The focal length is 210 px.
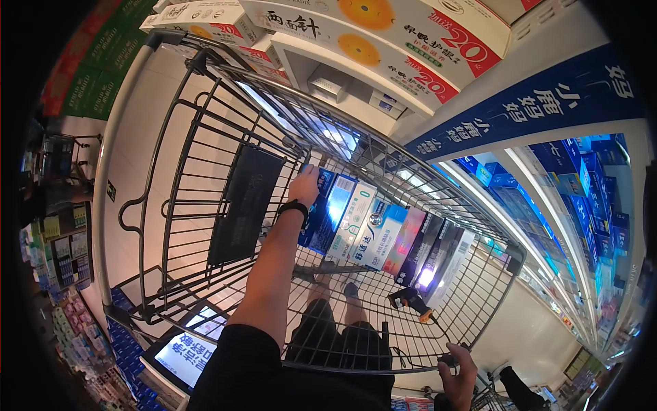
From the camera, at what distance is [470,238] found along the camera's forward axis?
50.0cm

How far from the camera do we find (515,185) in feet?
1.098

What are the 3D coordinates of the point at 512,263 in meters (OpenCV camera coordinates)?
(0.424, 0.122, 0.372)

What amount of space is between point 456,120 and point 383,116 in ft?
0.631

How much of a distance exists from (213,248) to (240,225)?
8.6cm

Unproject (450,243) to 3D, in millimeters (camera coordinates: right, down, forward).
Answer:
(322, 87, 543)

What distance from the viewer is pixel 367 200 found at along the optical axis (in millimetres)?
552

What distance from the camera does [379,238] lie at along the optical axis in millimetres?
572

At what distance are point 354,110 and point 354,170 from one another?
1.080 feet

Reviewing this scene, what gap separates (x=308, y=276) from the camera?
67.9cm

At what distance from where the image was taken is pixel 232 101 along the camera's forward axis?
3.364 feet

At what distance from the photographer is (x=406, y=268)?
562mm

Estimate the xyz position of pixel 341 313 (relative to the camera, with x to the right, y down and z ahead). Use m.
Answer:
(0.012, 0.511, 0.987)

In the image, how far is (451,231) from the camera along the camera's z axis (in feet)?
1.775

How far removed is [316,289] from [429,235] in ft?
1.212

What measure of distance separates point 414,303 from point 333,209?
1.247 feet

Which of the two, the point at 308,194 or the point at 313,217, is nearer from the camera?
the point at 308,194

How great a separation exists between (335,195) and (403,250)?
244 mm

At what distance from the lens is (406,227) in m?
0.563
